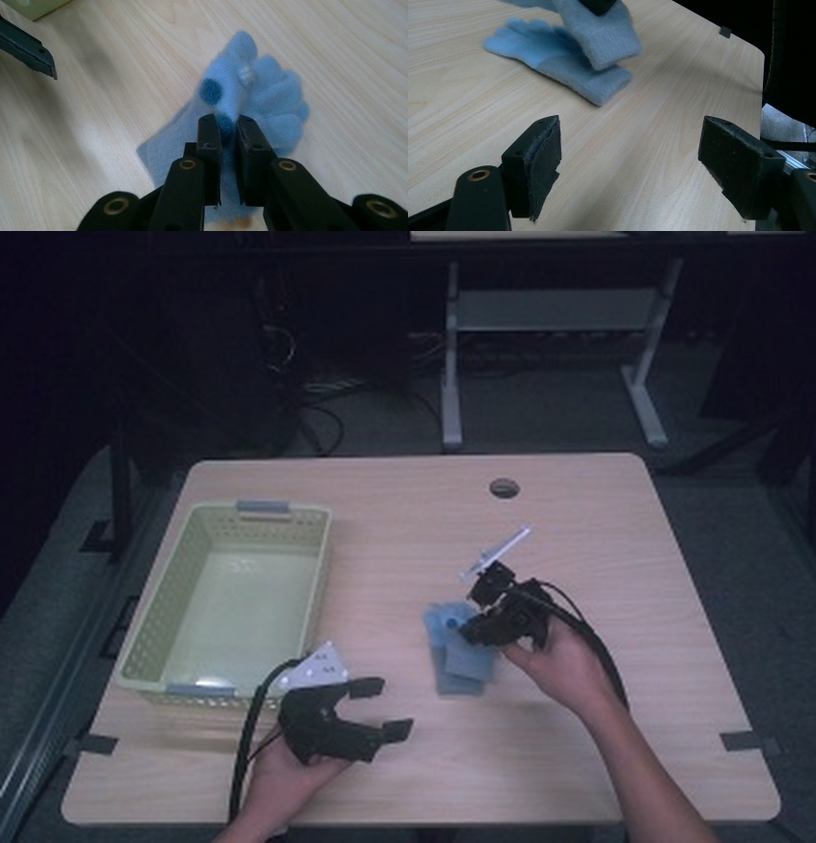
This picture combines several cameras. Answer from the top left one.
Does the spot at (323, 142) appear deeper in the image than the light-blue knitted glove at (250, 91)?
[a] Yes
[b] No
a
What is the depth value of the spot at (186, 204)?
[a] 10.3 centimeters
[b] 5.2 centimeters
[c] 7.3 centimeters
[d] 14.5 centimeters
b
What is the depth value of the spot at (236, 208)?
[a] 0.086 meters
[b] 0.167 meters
a
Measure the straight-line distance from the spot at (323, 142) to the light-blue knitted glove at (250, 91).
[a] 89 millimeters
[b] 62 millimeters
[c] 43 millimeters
a
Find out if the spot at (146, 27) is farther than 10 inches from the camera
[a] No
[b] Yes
a
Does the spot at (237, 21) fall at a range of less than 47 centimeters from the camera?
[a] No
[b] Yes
b
